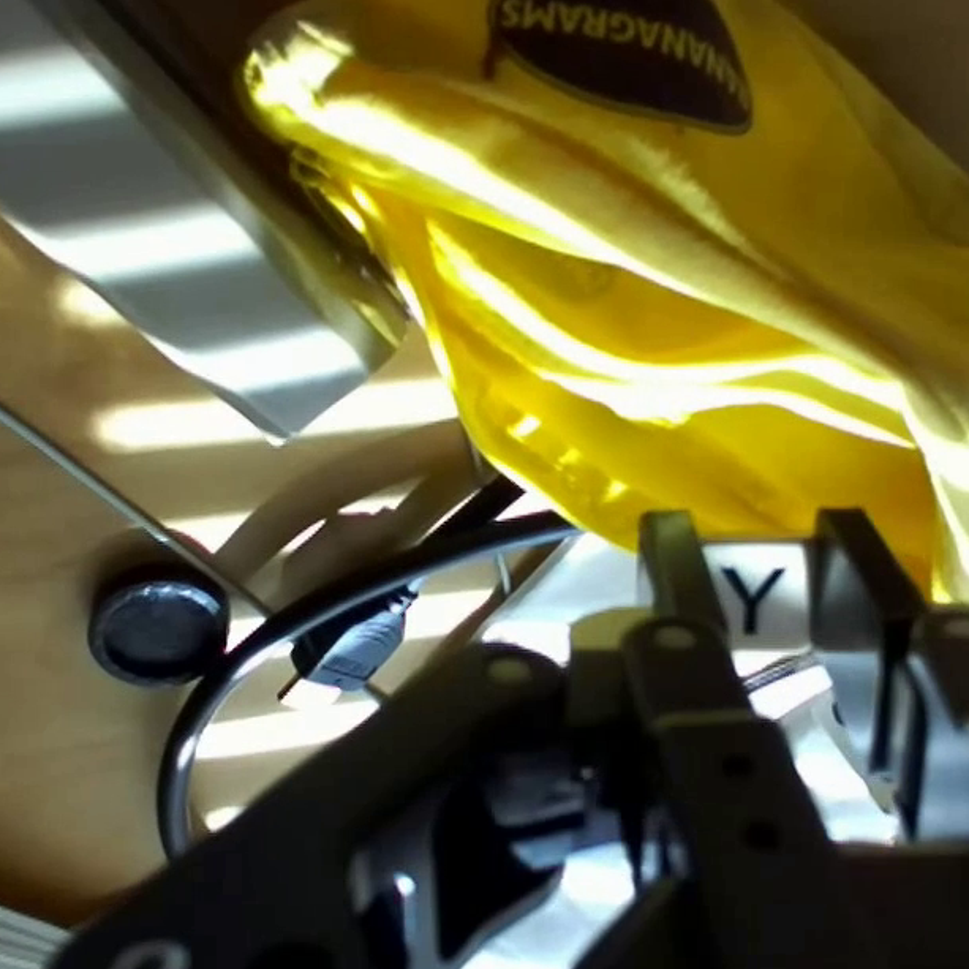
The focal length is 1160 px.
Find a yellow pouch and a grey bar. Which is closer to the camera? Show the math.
Yellow pouch: at (797, 185), depth: about 20.7 cm
Grey bar: at (119, 199), depth: about 18.0 cm
Comparison: 18.0 < 20.7
Closer to the camera: grey bar
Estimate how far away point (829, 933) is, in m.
0.076
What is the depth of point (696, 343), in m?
0.219
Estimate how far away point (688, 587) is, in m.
0.142
